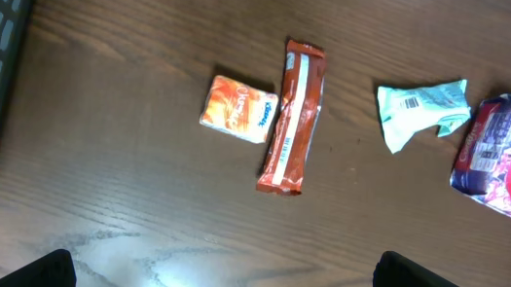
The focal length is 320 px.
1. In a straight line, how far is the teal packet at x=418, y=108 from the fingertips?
The distance separating the teal packet at x=418, y=108 from the fingertips is 36.3 cm.
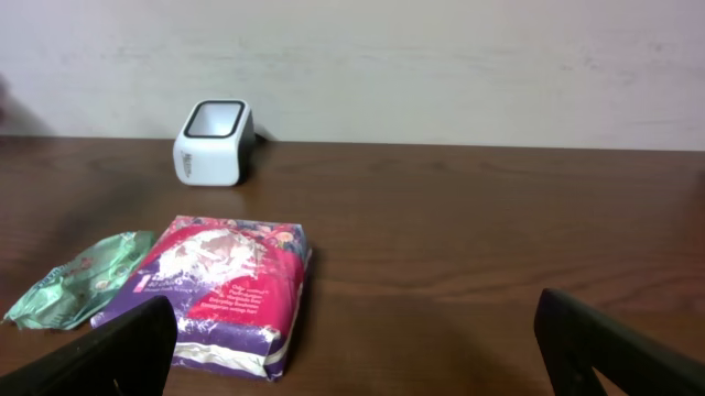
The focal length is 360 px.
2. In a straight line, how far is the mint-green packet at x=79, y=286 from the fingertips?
The distance separating the mint-green packet at x=79, y=286 from the fingertips is 29.7 cm.
